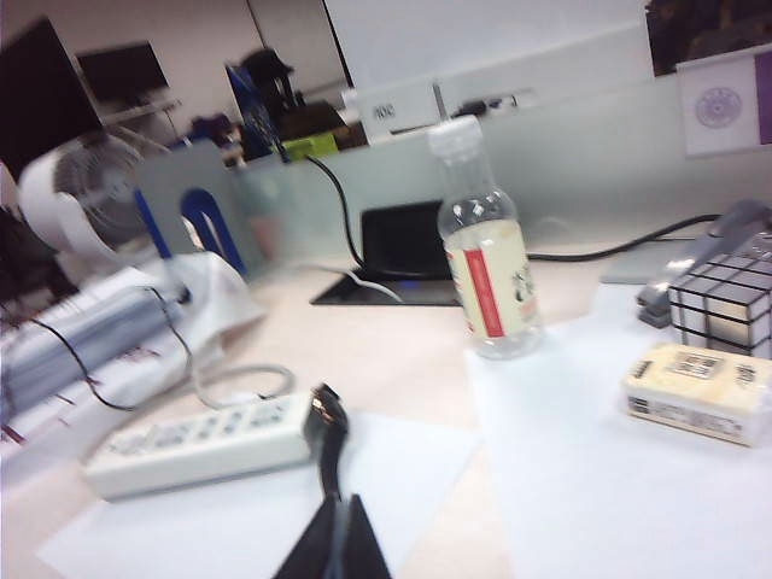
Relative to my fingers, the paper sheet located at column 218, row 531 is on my left.
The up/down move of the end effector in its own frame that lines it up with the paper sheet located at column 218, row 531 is 267 millimeters down.
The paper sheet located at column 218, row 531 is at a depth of 388 millimeters.
